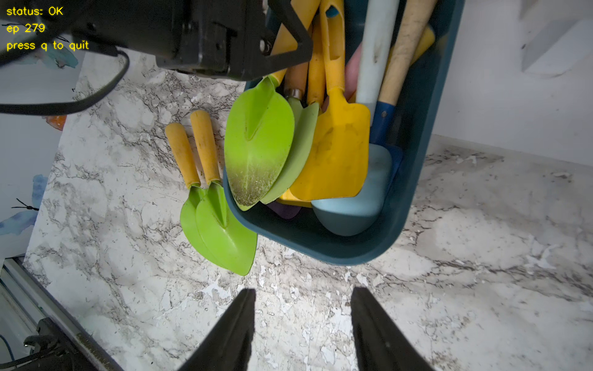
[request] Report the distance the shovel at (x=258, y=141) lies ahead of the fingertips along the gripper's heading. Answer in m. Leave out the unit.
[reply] 0.094
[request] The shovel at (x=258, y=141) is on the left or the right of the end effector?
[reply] left
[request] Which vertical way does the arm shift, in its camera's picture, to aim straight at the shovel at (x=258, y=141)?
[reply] up
